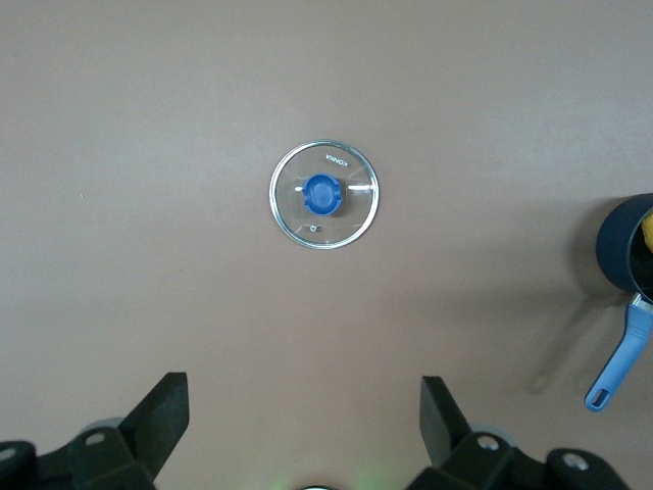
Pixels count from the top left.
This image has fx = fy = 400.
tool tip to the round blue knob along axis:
42.6cm
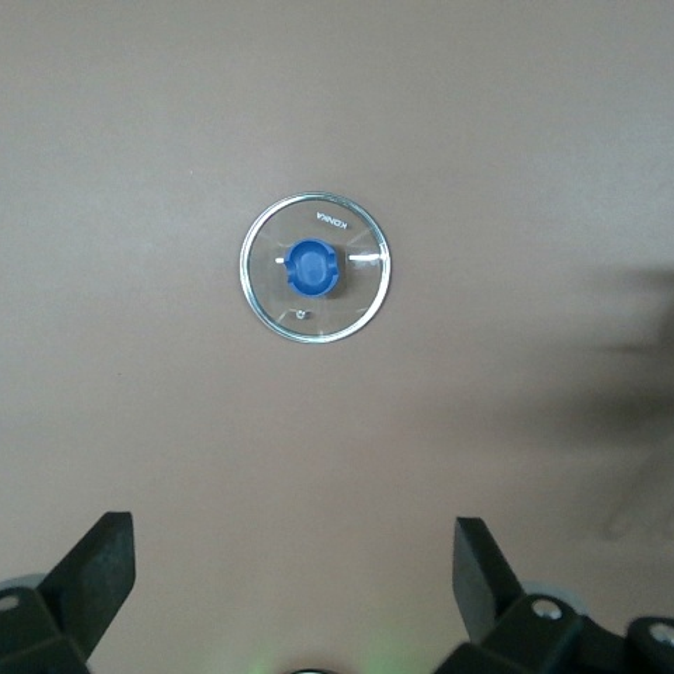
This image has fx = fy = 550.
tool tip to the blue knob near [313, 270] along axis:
42.4cm
